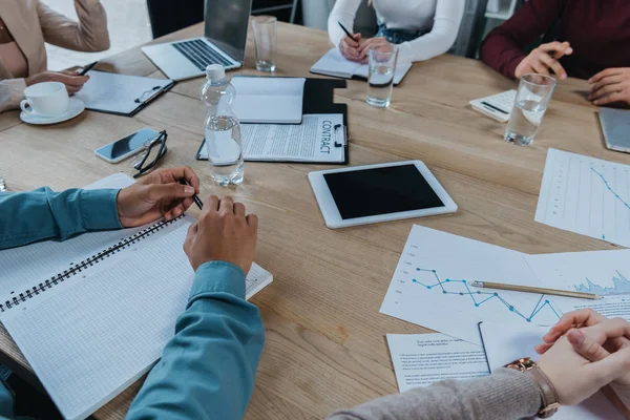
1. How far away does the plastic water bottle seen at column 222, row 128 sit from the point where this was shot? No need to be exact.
0.96m.
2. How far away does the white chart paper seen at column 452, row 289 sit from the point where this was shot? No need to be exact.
0.75m.
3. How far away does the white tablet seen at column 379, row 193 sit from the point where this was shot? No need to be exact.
0.90m.
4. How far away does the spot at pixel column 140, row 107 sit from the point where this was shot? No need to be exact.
1.14m.
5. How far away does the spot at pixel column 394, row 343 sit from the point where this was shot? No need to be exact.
0.68m.
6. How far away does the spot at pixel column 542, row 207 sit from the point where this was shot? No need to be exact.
0.89m.
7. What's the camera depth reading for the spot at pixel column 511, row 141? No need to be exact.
1.06m.
